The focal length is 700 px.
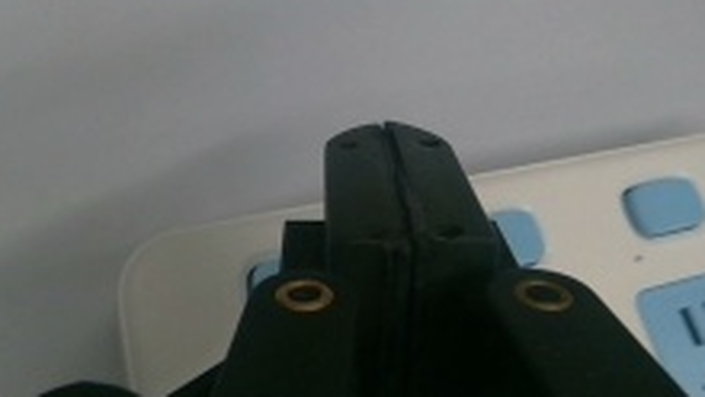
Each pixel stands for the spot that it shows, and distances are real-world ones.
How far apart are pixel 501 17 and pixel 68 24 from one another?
0.12 m

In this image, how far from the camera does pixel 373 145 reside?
106 mm

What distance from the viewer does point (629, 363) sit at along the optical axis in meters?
0.07

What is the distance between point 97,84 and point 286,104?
1.85 inches

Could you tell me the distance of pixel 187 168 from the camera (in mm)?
165

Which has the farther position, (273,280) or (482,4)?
(482,4)

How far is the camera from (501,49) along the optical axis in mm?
200

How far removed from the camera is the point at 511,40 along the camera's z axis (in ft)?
0.66

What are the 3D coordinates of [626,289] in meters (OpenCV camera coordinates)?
(0.056, 0.018, 0.147)

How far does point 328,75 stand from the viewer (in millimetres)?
183

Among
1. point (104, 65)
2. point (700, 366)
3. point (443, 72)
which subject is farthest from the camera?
point (443, 72)

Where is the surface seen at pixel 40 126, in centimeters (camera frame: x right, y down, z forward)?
(-7.3, -1.7, 15.9)

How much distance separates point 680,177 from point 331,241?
111 mm

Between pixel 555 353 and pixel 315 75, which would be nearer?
pixel 555 353

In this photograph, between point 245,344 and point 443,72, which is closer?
point 245,344

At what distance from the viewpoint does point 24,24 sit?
0.543ft

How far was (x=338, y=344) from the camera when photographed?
6.6 cm

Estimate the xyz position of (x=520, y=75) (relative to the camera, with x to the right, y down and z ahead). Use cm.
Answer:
(4.8, -3.5, 19.8)

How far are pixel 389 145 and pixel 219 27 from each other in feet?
0.30

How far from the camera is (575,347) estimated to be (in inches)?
2.62

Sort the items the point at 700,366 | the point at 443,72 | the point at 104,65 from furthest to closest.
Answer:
1. the point at 443,72
2. the point at 104,65
3. the point at 700,366

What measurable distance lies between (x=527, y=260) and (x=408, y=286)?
0.221 ft

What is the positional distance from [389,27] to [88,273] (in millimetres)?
102
